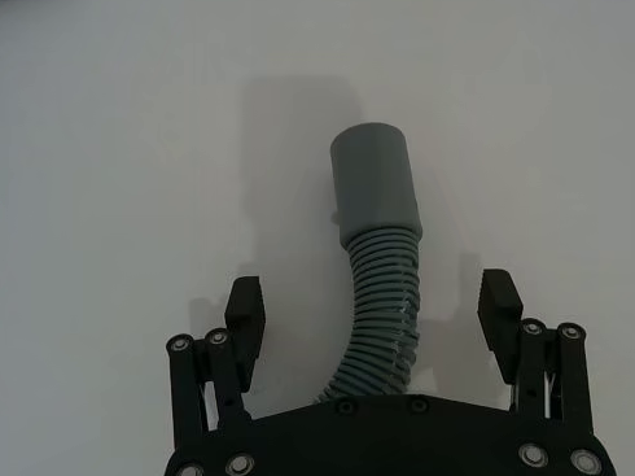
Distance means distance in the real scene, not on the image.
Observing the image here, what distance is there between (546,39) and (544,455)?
0.664 feet

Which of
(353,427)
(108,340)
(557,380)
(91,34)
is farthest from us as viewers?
(91,34)

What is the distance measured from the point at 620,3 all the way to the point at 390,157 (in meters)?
0.17

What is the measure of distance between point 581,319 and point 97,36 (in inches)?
9.45

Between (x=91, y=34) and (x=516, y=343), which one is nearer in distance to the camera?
(x=516, y=343)

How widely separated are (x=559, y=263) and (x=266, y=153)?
0.417 feet

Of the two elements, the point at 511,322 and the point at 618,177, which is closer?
the point at 511,322

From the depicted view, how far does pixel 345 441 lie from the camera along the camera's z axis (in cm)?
10.9

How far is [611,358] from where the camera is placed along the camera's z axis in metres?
0.18

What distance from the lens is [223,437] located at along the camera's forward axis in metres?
0.11

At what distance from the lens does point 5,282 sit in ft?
0.65

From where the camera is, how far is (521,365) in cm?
14.1

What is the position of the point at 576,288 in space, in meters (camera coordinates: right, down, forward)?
(0.101, 0.020, 0.192)

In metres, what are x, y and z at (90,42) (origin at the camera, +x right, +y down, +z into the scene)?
(-0.103, -0.089, 0.235)

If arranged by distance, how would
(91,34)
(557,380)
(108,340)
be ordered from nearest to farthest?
(557,380)
(108,340)
(91,34)

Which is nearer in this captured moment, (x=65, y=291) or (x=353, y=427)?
(x=353, y=427)

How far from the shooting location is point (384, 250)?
16.2 cm

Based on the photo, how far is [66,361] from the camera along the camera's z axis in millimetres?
187

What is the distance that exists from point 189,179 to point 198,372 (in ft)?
0.29

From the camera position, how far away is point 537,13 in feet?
0.79

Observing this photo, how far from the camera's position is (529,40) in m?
0.23

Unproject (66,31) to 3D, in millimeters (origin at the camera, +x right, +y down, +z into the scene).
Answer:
(-114, -94, 237)

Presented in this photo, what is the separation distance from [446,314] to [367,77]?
11.1 cm
